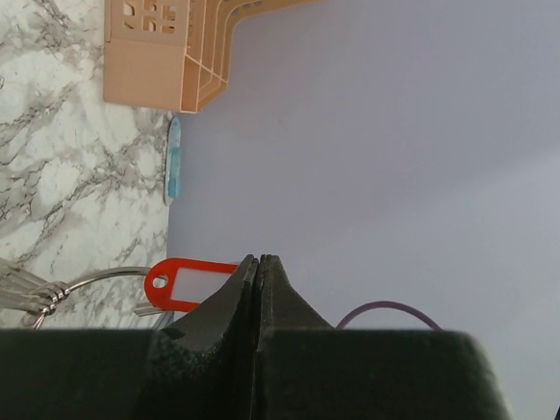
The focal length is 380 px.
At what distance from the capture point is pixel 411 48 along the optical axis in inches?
28.02

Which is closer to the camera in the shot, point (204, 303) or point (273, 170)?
point (204, 303)

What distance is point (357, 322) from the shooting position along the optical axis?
0.805 metres

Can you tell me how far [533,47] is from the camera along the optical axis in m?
0.696

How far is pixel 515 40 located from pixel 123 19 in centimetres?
67.9

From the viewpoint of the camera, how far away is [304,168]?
763mm

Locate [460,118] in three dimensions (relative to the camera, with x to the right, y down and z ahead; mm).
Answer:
(347, -177, 725)

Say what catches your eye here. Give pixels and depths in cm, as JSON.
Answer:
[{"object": "tag", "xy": [193, 281], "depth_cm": 14.3}, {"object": "keys", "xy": [11, 288], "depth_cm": 30.6}]

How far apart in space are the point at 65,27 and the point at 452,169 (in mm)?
674

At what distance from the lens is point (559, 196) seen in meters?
0.738

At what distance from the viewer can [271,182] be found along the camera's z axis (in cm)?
77.2

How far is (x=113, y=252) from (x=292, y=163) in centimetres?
39.2

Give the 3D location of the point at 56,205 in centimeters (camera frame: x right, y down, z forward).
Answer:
(-21.4, -0.4, 35.7)

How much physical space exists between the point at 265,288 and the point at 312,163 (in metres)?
0.670

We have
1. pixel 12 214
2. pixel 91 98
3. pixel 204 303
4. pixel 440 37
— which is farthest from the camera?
pixel 440 37

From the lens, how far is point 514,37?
2.281ft

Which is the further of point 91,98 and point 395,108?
point 395,108

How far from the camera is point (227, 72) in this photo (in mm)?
714
